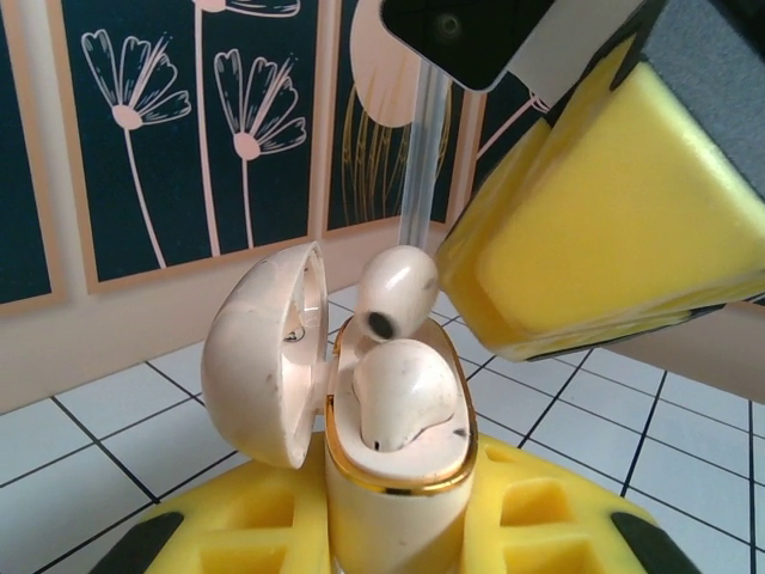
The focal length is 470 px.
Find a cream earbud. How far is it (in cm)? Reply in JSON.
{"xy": [401, 291], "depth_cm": 8.3}
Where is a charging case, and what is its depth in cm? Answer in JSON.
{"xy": [395, 478], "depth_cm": 6.0}
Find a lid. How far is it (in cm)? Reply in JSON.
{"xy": [263, 359], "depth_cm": 5.9}
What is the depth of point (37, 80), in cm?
40.2
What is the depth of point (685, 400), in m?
0.605
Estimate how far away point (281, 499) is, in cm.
6.8
